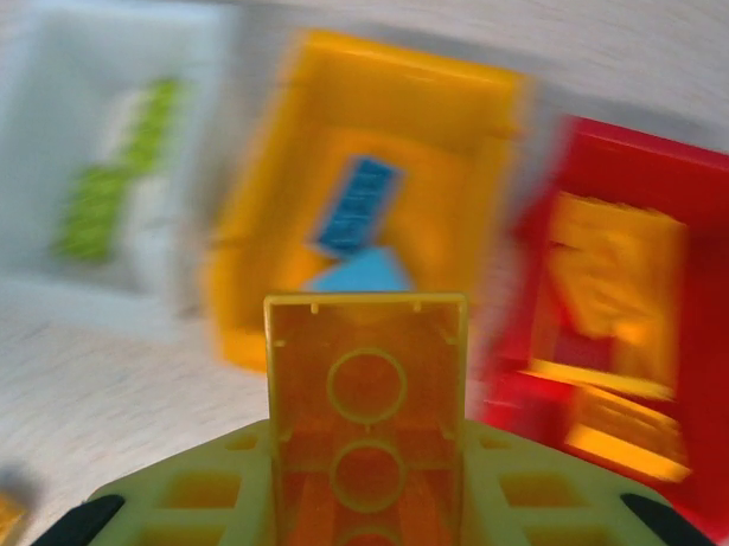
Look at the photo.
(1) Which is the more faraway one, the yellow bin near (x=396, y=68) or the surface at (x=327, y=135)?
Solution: surface at (x=327, y=135)
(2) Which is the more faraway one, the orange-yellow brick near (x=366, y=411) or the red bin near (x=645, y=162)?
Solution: red bin
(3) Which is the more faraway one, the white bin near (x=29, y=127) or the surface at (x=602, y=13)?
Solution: surface at (x=602, y=13)
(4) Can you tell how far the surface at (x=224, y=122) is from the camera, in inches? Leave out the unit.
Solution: 10
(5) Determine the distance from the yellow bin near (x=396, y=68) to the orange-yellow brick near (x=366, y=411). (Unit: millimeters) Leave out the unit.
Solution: 201
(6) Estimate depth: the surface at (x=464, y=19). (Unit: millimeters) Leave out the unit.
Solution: 328
